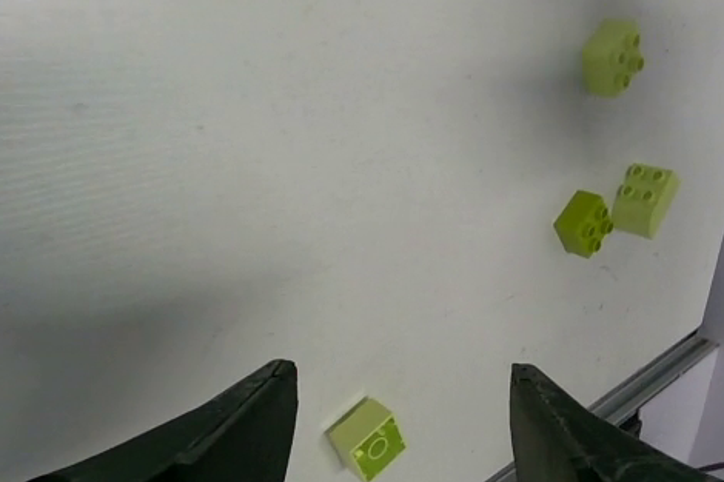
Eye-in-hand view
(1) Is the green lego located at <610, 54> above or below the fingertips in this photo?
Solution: above
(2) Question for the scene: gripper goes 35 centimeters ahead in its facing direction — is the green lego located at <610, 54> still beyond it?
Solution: no
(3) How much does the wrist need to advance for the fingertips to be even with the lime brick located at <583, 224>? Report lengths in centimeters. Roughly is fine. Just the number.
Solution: 21
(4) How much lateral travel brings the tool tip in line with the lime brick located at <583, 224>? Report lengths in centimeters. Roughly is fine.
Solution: 11 right
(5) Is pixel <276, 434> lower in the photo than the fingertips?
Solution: yes
